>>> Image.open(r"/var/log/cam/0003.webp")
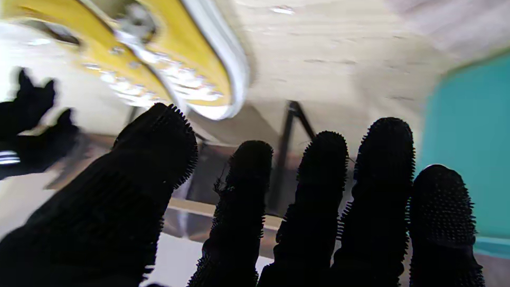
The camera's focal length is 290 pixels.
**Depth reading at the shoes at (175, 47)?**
24 cm.

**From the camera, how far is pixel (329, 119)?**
41 cm.

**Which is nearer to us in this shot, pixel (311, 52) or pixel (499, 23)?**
Pixel (499, 23).

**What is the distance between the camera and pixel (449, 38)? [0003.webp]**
21 cm.

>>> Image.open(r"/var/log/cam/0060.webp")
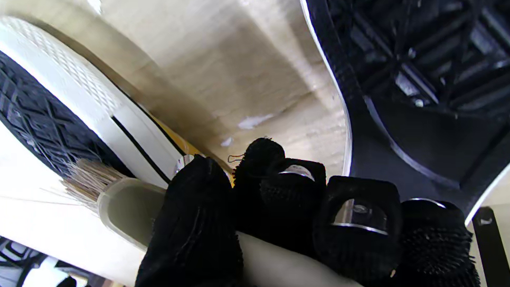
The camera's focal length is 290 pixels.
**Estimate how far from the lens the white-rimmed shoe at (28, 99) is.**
16 cm.

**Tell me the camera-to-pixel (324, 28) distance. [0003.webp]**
24 cm.

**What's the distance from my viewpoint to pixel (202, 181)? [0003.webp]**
67 cm.

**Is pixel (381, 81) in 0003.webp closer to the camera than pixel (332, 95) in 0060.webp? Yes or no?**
No.

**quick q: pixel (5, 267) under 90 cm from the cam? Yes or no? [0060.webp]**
No.

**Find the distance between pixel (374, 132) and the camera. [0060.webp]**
11 cm.

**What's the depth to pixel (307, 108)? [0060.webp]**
18 cm.

